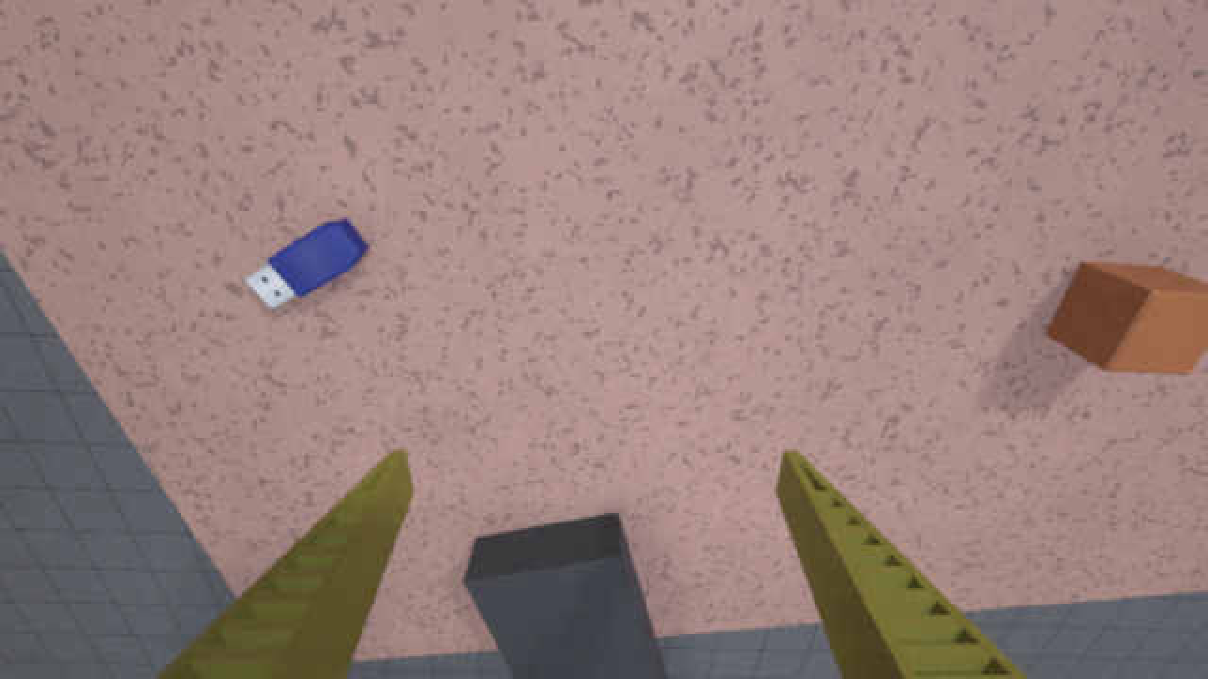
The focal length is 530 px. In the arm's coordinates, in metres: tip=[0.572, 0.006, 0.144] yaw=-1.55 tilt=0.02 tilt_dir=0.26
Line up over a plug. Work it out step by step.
Plug: at (308, 263)
Going straight down, the gripper lands at: (597, 353)
Gap right in the image ≈ -0.088 m
Gap up in the image ≈ 0.036 m
Image right, in the arm's axes = (cos(yaw), sin(yaw)) = (cos(-1.55), sin(-1.55)) = (0.021, -1.000)
Image up, in the arm's axes = (-sin(yaw), cos(yaw)) = (1.000, 0.021)
Move = gap right × image right + gap up × image up = -0.088 × (0.021, -1.000) + 0.036 × (1.000, 0.021) = (0.034, 0.089) m
New position = tip + move = (0.572, 0.006) + (0.034, 0.089) = (0.606, 0.095) m
Distance to move = √(0.034² + 0.089²) = 0.095 m
Already lined up (within 0.02 m)? 0.095 ≥ 0.02, so no
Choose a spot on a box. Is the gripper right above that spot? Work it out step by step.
Box: at (565, 600)
Going straight down, the gripper lands at: (597, 353)
Gap right in the image ≈ -0.012 m
Gap up in the image ≈ -0.101 m
Image right, in the arm's axes = (cos(yaw), sin(yaw)) = (cos(-1.55), sin(-1.55)) = (0.021, -1.000)
Image up, in the arm's axes = (-sin(yaw), cos(yaw)) = (1.000, 0.021)
Move = gap right × image right + gap up × image up = -0.012 × (0.021, -1.000) + (-0.101) × (1.000, 0.021) = (-0.101, 0.010) m
New position = tip + move = (0.572, 0.006) + (-0.101, 0.010) = (0.471, 0.016) m
Distance to move = √((-0.101)² + 0.010²) = 0.101 m
Lined up (within 0.02 m)? 0.101 ≥ 0.02, so no
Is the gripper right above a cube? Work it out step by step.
Cube: at (1133, 317)
Going straight down, the gripper lands at: (597, 353)
Gap right in the image ≈ 0.157 m
Gap up in the image ≈ 0.027 m
Image right, in the arm's axes = (cos(yaw), sin(yaw)) = (cos(-1.55), sin(-1.55)) = (0.021, -1.000)
Image up, in the arm's axes = (-sin(yaw), cos(yaw)) = (1.000, 0.021)
Move = gap right × image right + gap up × image up = 0.157 × (0.021, -1.000) + 0.027 × (1.000, 0.021) = (0.030, -0.156) m
New position = tip + move = (0.572, 0.006) + (0.030, -0.156) = (0.602, -0.150) m
Distance to move = √(0.030² + (-0.156)²) = 0.159 m
Lined up (within 0.02 m)? 0.159 ≥ 0.02, so no
